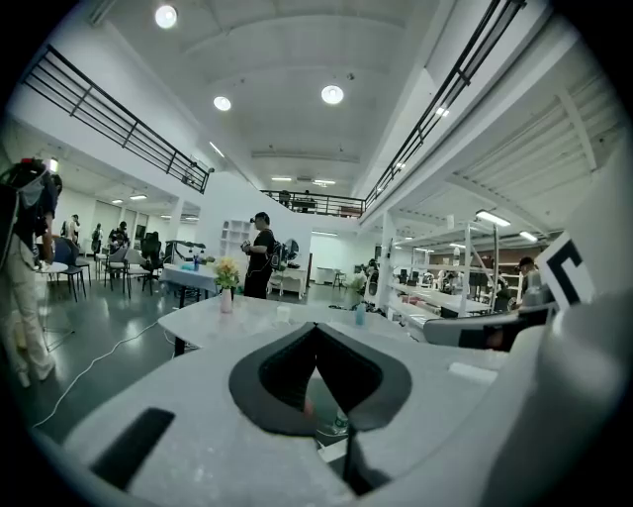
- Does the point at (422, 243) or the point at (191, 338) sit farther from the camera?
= point at (422, 243)
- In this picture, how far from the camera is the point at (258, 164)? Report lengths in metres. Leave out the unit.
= 6.25
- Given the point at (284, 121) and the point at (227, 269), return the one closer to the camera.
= point at (227, 269)
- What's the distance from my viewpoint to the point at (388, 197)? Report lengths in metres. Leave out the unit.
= 3.19
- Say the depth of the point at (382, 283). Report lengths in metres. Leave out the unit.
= 3.05
